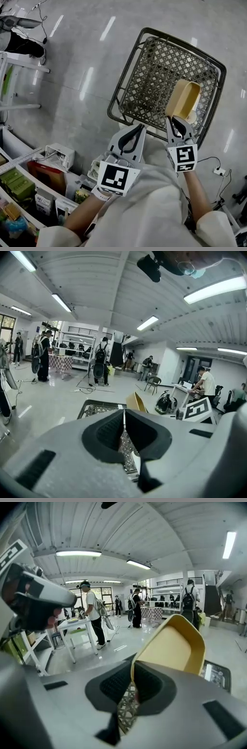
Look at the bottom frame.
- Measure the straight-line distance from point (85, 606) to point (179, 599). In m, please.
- About 6.163 meters.
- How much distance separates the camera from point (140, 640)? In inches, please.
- Approximately 75.9 inches.
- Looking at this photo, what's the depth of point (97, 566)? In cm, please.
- Close to 279.2 centimeters.
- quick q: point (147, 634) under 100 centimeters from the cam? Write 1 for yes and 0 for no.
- 0
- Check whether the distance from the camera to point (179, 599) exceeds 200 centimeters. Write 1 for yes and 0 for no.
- 1
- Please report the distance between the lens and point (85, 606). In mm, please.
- Close to 5377 millimeters.
